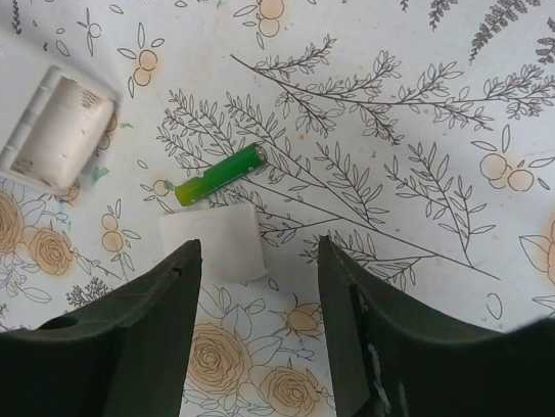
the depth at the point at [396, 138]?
around 15.6 cm
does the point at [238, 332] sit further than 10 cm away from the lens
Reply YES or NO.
YES
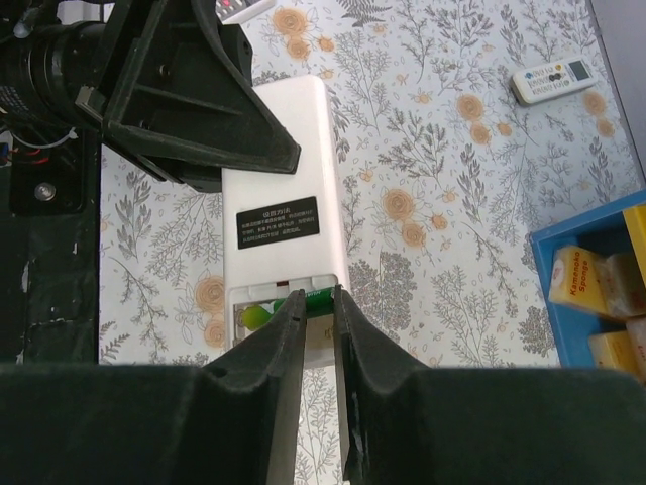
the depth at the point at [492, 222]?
around 49.8 cm
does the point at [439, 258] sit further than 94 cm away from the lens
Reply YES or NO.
NO
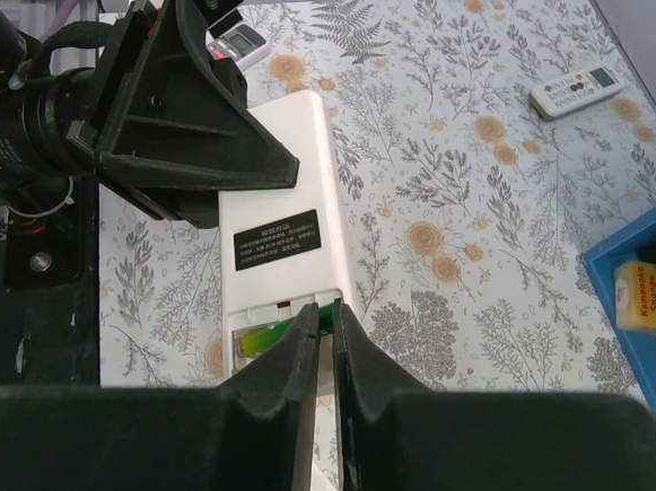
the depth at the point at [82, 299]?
around 42.5 cm
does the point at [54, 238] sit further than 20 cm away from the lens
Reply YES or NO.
YES
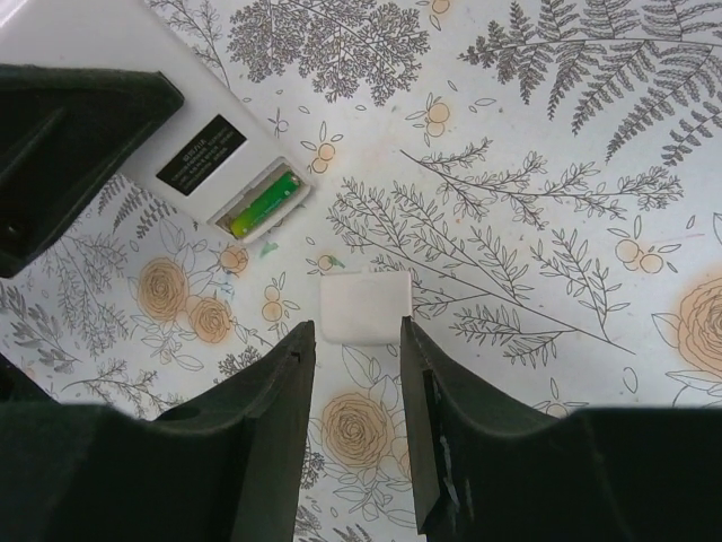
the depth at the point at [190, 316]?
around 26.6 cm
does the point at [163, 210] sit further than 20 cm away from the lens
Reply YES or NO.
YES
